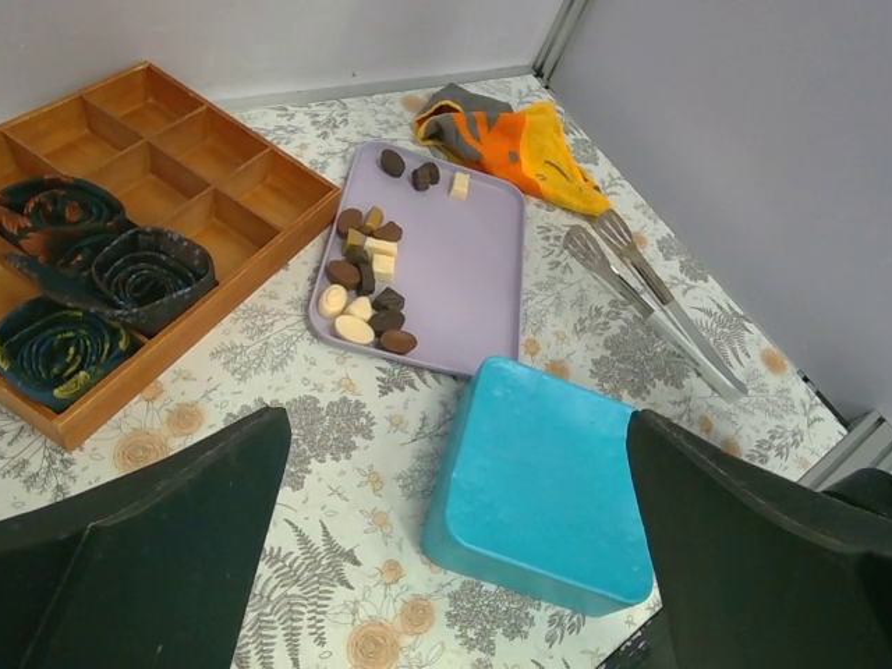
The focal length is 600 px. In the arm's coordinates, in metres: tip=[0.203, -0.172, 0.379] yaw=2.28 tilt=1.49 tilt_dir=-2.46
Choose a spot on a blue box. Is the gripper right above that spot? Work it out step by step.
Blue box: pixel (531, 526)
Spot straight below the gripper: (304, 644)
Gap right in the image ≈ 0.159 m
Gap up in the image ≈ 0.085 m
Image right, in the arm's axes = (cos(yaw), sin(yaw)) = (cos(2.28), sin(2.28)) = (-0.651, 0.759)
Image up, in the arm's axes = (-sin(yaw), cos(yaw)) = (-0.759, -0.651)
Move = gap right * image right + gap up * image up = 0.159 * (-0.651, 0.759) + 0.085 * (-0.759, -0.651) = (-0.168, 0.065) m
New position = tip + move = (0.203, -0.172) + (-0.168, 0.065) = (0.035, -0.107) m
Length of the move = sqrt((-0.168)^2 + 0.065^2) = 0.180 m
Lined up (within 0.02 m)? 0.180 >= 0.02, so no
